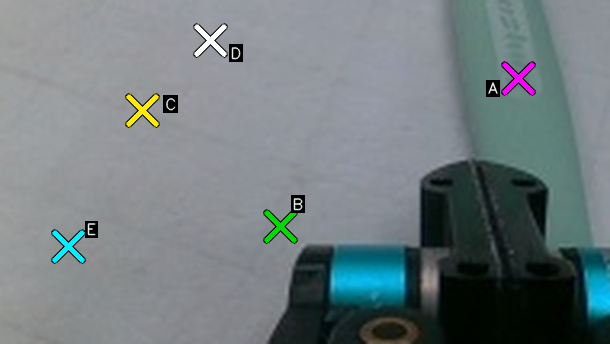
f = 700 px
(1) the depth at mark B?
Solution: around 115 mm
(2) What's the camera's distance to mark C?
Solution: around 127 mm
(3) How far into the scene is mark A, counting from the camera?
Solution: around 119 mm
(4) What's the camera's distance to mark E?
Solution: around 115 mm
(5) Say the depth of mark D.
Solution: around 134 mm
